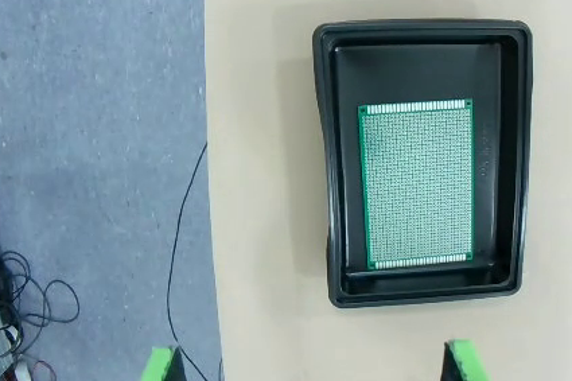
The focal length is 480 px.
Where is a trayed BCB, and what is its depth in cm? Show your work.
Position in the image: (417, 183)
Edges: (364, 187), (472, 181)
Size in the image = sqrt((472 - 364)^2 + (187 - 181)^2) = 108 px
Physical size ≈ 7.8 cm
Distance from the camera = focal length * physical size / size in the image = 480 * 7.8 / 108 = 34.7 cm
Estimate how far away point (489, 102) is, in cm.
31.5
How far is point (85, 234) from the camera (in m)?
1.297
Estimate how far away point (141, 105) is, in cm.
119.2
